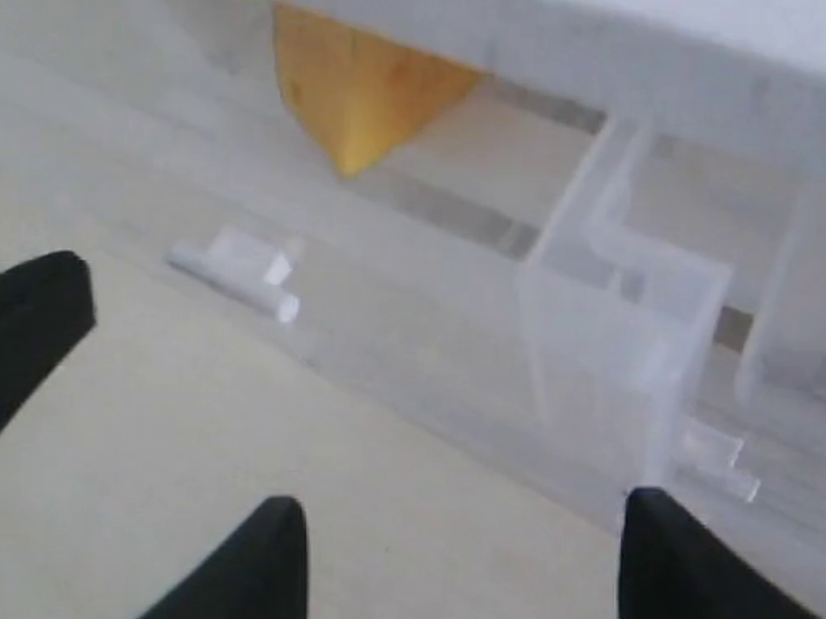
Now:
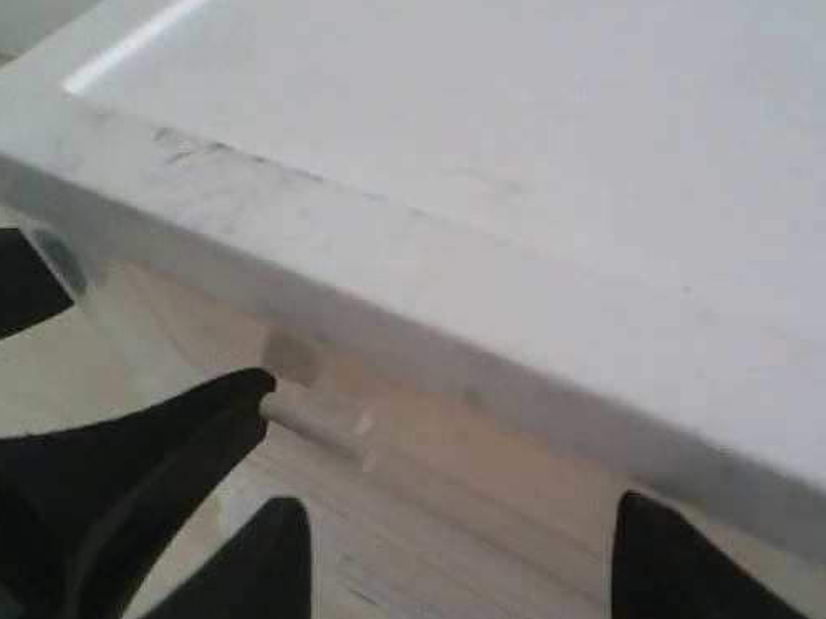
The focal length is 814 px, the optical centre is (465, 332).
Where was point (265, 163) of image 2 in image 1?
out of view
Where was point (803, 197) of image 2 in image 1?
out of view
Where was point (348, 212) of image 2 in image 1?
out of view
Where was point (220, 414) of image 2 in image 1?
moved
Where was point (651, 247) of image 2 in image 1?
out of view
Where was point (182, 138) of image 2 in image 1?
out of view
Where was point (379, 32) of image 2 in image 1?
out of view
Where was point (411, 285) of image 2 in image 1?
out of view
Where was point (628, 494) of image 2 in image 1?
on the gripper
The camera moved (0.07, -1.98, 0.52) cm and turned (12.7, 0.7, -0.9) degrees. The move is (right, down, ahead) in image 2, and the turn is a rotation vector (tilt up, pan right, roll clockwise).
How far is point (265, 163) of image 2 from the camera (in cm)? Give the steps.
In image 1: out of view, so can't triangulate
Depth ~ 13.7 cm
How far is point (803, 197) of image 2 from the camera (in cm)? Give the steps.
In image 1: out of view, so can't triangulate
Depth ~ 11.9 cm
